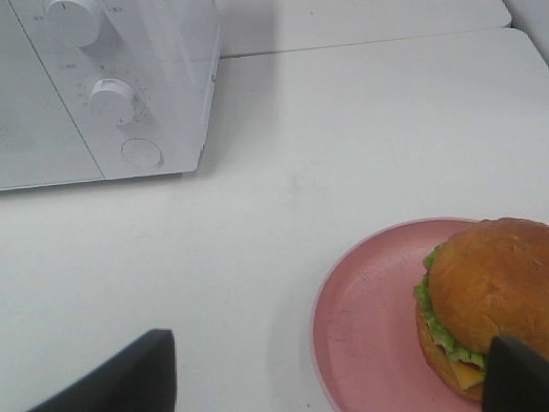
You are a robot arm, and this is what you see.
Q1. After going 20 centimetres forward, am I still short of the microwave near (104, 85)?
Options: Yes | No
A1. Yes

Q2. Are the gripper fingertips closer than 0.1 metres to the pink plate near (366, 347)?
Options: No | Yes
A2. No

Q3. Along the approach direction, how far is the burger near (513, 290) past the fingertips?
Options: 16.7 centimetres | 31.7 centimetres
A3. 16.7 centimetres

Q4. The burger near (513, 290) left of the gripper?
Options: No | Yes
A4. No

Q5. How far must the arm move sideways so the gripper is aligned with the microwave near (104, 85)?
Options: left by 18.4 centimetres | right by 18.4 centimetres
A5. left by 18.4 centimetres

